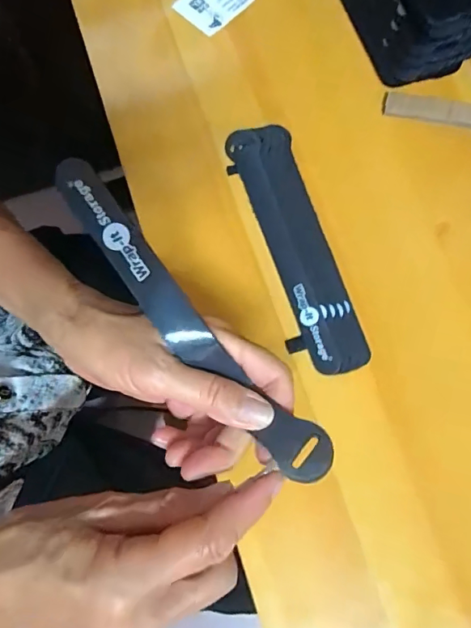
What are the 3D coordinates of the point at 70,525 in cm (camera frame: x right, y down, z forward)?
(-7.3, 9.3, 20.3)

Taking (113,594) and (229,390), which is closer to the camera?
(113,594)

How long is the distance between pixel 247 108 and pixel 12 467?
329mm

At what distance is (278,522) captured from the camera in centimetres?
30.6

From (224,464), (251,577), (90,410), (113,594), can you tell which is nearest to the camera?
(113,594)

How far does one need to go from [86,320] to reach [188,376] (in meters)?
0.060

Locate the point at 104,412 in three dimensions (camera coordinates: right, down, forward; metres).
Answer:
(-0.149, 0.112, 0.526)

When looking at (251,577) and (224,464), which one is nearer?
(224,464)

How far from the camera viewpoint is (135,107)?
1.245 feet

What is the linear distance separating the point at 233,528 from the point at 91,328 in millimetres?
115

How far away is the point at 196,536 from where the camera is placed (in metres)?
0.198

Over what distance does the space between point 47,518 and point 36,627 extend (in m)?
0.047

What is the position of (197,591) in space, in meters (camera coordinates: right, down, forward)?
(-0.017, 0.122, 0.203)

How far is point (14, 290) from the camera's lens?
10.16 inches

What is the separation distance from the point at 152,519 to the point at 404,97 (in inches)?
14.37

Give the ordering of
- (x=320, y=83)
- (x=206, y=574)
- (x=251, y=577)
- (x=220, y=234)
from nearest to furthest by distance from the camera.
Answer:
(x=206, y=574)
(x=251, y=577)
(x=220, y=234)
(x=320, y=83)

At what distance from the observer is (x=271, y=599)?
290 mm

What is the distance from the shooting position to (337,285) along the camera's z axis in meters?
0.336

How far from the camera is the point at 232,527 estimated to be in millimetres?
203

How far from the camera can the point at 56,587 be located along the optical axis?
0.191m

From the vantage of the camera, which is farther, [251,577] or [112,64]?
[112,64]

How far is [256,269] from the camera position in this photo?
34.2cm

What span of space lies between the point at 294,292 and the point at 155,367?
146mm
